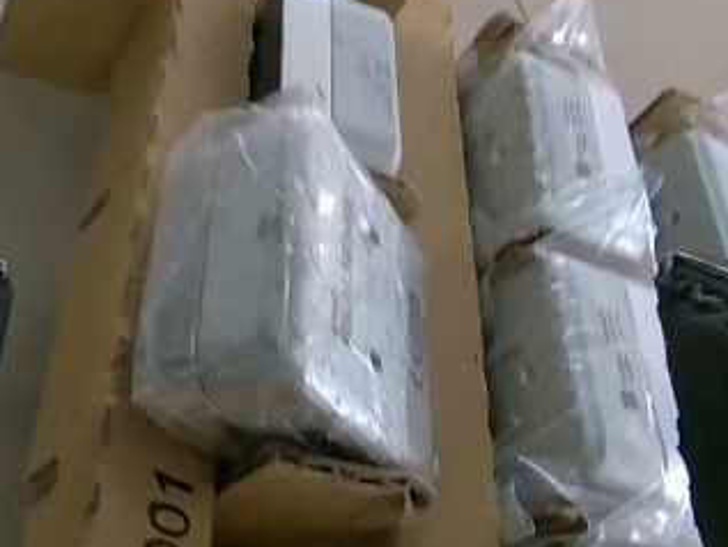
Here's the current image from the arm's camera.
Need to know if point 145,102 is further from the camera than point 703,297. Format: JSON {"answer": true}
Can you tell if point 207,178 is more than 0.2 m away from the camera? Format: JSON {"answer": false}
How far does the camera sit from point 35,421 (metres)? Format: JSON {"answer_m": 0.144}
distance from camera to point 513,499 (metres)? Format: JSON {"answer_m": 0.141}
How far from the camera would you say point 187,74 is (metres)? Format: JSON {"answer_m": 0.150}
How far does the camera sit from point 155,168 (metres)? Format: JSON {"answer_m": 0.138}
